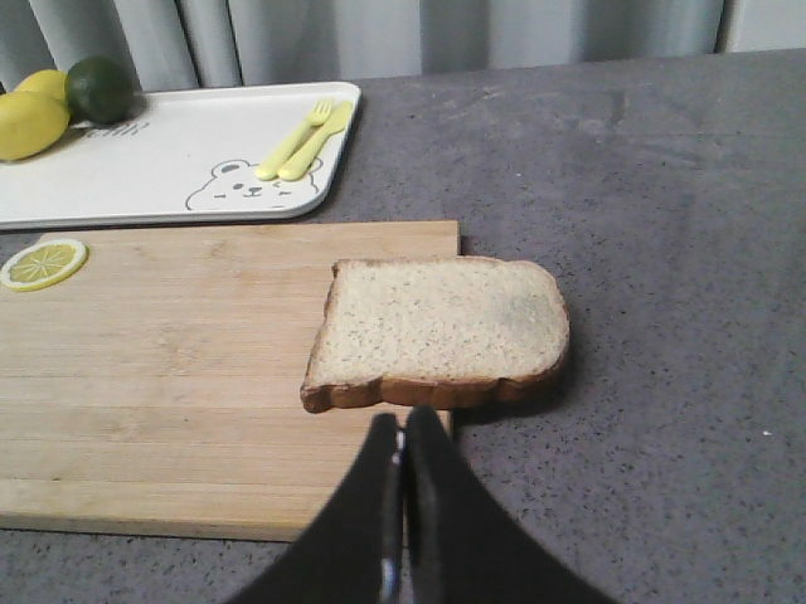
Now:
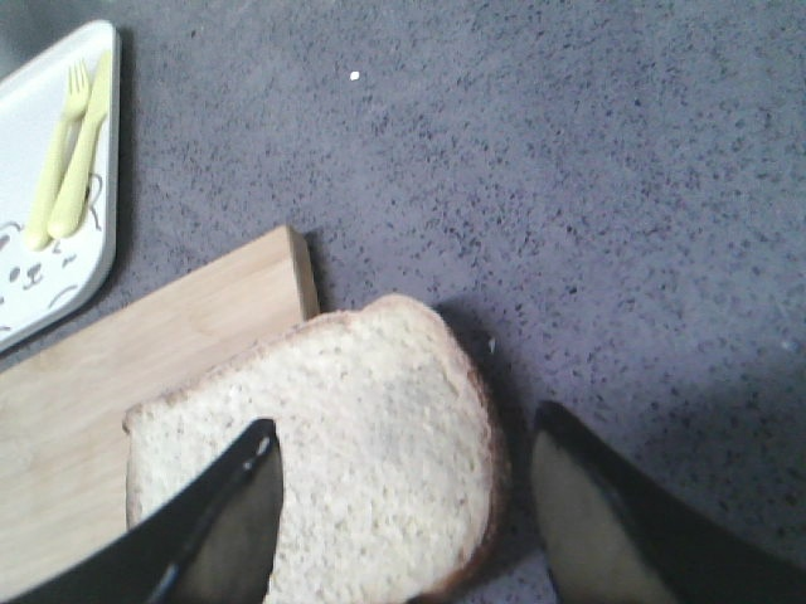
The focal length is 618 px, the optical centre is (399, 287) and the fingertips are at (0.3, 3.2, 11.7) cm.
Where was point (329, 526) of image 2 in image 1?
[460, 340]
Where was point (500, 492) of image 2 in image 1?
[564, 357]
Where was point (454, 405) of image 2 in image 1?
[550, 315]
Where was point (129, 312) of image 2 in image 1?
[334, 226]
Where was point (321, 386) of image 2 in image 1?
[471, 285]
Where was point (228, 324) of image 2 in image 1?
[405, 252]
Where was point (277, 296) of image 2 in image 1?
[442, 249]
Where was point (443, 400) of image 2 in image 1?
[544, 312]
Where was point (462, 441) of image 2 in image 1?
[550, 330]
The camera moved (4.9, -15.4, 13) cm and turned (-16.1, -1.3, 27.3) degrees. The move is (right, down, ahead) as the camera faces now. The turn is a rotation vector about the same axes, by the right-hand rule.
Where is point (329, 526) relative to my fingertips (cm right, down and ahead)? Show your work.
In image 1: (460, 340)
Lens distortion: small
Corrected for the turn = (460, 340) rotated by (16.1, 1.3, -27.3) degrees = (452, 133)
Parallax in y = 133 - 526 = -393 px
Pixels from centre = 133 - 287 = -154 px
Depth = (focal length · move down - pixels from centre · move ahead) / parallax = (618 · (-15.4) - (-154) · 13) / (-393) = (-9517.2 - (-2002)) / (-393) = -7515.2 / (-393) = 19.1 cm
Right of the camera = (x - centre x) · depth / focal length = (329 - 399) · 19.1 / 618 = -2.2 cm
Down from the camera = (y - centre y) · depth / focal length = (526 - 287) · 19.1 / 618 = 7.4 cm
Offset = (right, down, depth) - fingertips = (-2.2, 7.4, 19.1) - (0.3, 3.2, 11.7) = (-2.5, 4.2, 7.4) cm
Would the fingertips close on that exact spot? no
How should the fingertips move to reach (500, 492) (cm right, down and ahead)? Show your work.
In image 1: (564, 357)
Lens distortion: small
Corrected for the turn = (564, 357) rotated by (16.1, 1.3, -27.3) degrees = (556, 98)
Parallax in y = 98 - 492 = -394 px
Pixels from centre = 98 - 287 = -189 px
Depth = (focal length · move down - pixels from centre · move ahead) / parallax = (618 · (-15.4) - (-189) · 13) / (-394) = (-9517.2 - (-2457)) / (-394) = -7060.2 / (-394) = 17.9 cm
Right of the camera = (x - centre x) · depth / focal length = (500 - 399) · 17.9 / 618 = 2.9 cm
Down from the camera = (y - centre y) · depth / focal length = (492 - 287) · 17.9 / 618 = 5.9 cm
Offset = (right, down, depth) - fingertips = (2.9, 5.9, 17.9) - (0.3, 3.2, 11.7) = (2.6, 2.7, 6.2) cm
Would the fingertips close on that exact spot? no
